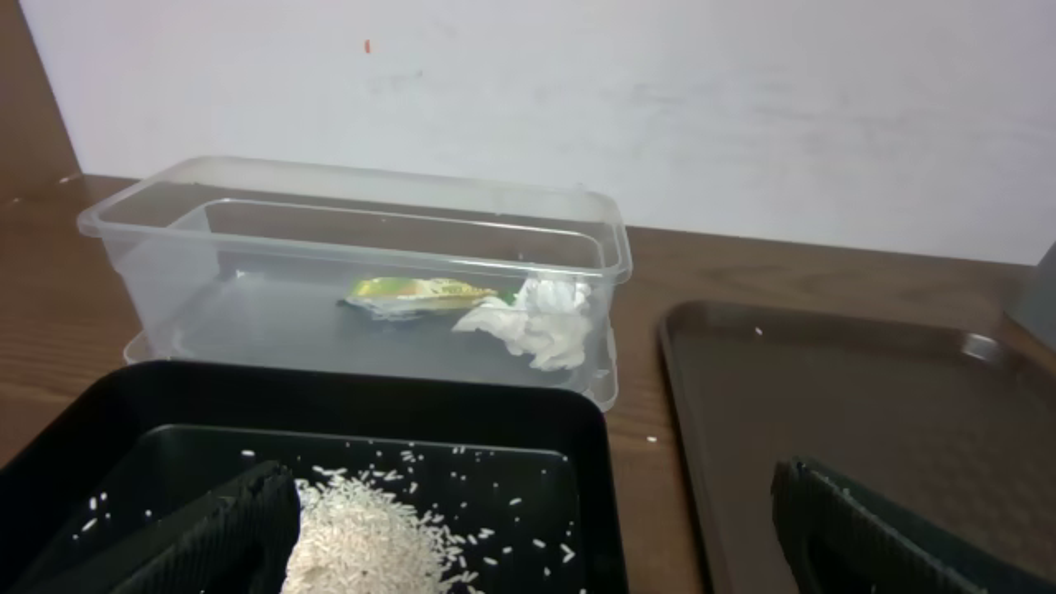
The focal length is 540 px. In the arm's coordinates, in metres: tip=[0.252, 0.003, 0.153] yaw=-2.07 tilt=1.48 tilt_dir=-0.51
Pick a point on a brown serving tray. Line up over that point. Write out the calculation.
Brown serving tray: at (914, 405)
Going straight down, the gripper lands: below the picture
Error right in the picture ≈ 0.294 m
Error up in the picture ≈ 0.225 m
Picture right, in the arm's axes = (cos(yaw), sin(yaw)) = (cos(-2.07), sin(-2.07)) = (-0.479, -0.878)
Picture up, in the arm's axes = (-sin(yaw), cos(yaw)) = (0.878, -0.479)
Move = error right × picture right + error up × picture up = 0.294 × (-0.479, -0.878) + 0.225 × (0.878, -0.479) = (0.057, -0.366) m
Goal = tip + move = (0.252, 0.003) + (0.057, -0.366) = (0.309, -0.363) m
Distance to move = √(0.057² + (-0.366)²) = 0.370 m
Lined up to begin with (within 0.02 m)? 0.370 ≥ 0.02, so no
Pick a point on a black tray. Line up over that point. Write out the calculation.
Black tray: at (144, 443)
Going straight down, the gripper lands: below the picture
Error right in the picture ≈ -0.201 m
Error up in the picture ≈ 0.148 m
Picture right, in the arm's axes = (cos(yaw), sin(yaw)) = (cos(-2.07), sin(-2.07)) = (-0.479, -0.878)
Picture up, in the arm's axes = (-sin(yaw), cos(yaw)) = (0.878, -0.479)
Move = error right × picture right + error up × picture up = -0.201 × (-0.479, -0.878) + 0.148 × (0.878, -0.479) = (0.226, 0.106) m
Goal = tip + move = (0.252, 0.003) + (0.226, 0.106) = (0.478, 0.109) m
Distance to move = √(0.226² + 0.106²) = 0.250 m
Lined up to begin with (within 0.02 m)? 0.250 ≥ 0.02, so no
